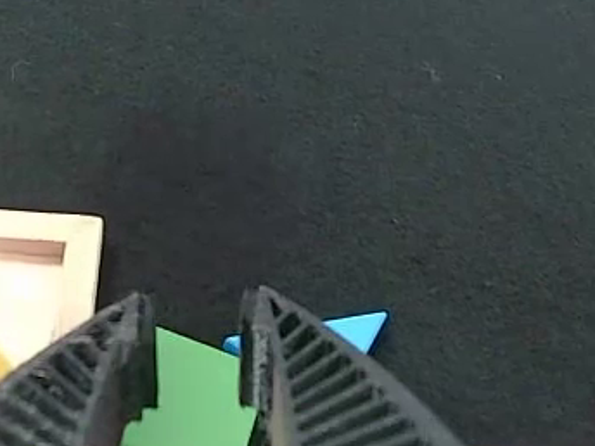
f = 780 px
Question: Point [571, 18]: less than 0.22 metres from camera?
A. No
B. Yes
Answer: A. No

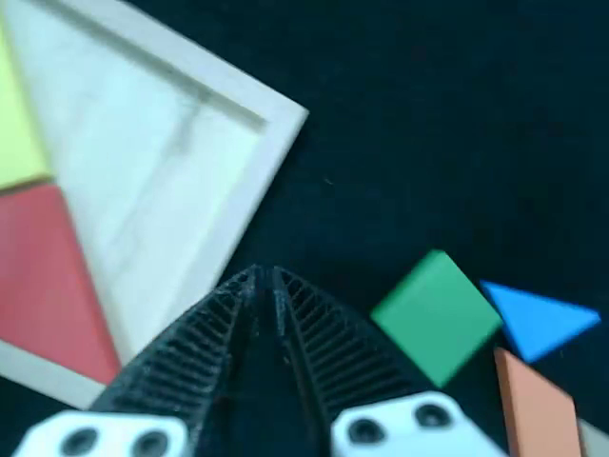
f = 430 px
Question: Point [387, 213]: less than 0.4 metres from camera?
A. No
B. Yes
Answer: B. Yes

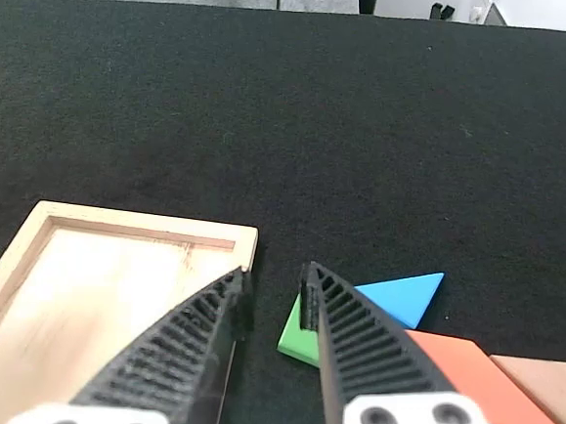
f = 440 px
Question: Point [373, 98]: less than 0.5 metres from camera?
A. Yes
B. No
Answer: A. Yes

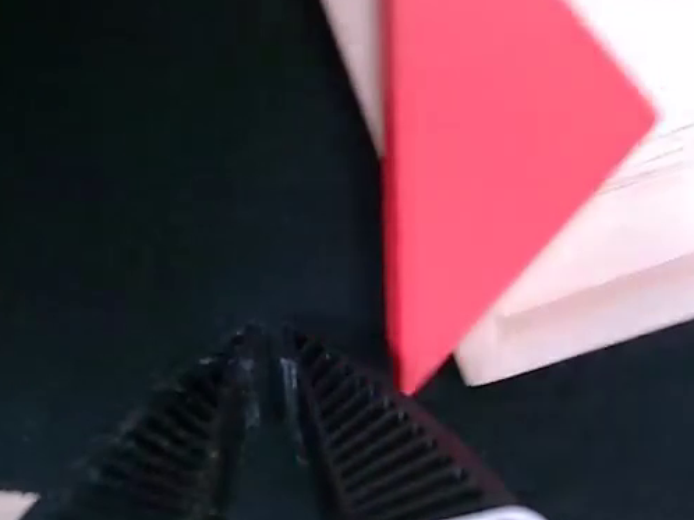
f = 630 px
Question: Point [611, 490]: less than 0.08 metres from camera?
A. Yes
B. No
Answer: B. No

